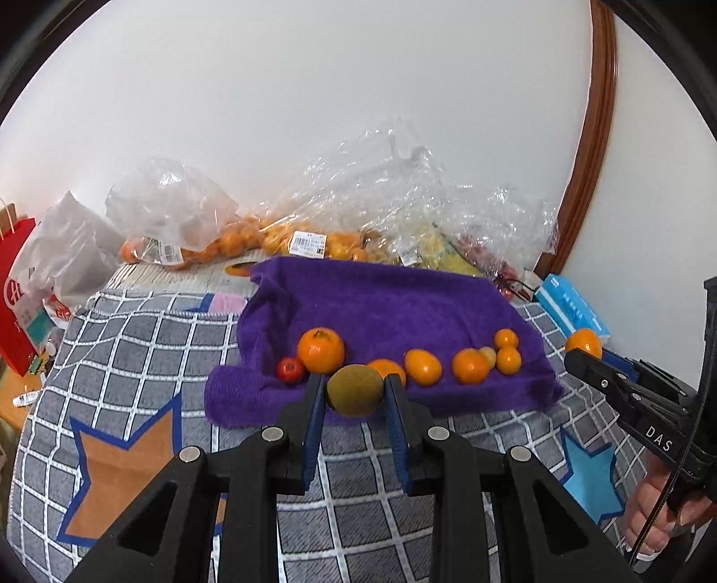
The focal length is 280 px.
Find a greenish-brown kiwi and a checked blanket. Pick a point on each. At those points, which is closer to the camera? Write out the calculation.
Greenish-brown kiwi: at (354, 389), depth ~ 11.0 cm
Checked blanket: at (148, 340), depth ~ 23.1 cm
Comparison: 11.0 < 23.1
Closer to the camera: greenish-brown kiwi
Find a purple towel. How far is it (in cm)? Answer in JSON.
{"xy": [381, 295], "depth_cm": 37.1}
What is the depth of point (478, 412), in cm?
24.8
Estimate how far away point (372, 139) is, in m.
0.335
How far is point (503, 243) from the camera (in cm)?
41.6
